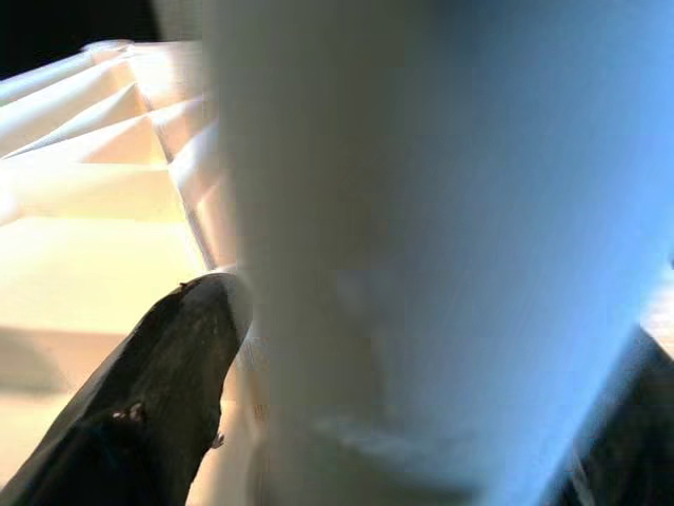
**Which one's nearer, the spot at pixel x=177, y=438 or the spot at pixel x=462, y=149?**
It's the spot at pixel x=462, y=149.

**Distance, the spot at pixel x=112, y=384 to the spot at pixel x=462, y=149? No need to be exact.**
It's about 6 centimeters.

**Give me the depth of the spot at pixel x=161, y=314. No need to be exact.**
The depth is 7 centimeters.

**Camera distance of the spot at pixel x=212, y=345? No need to be exact.**
Somewhere near 8 centimeters.

**The spot at pixel x=647, y=424 — depth? No need to be exact.**
Close to 6 centimeters.

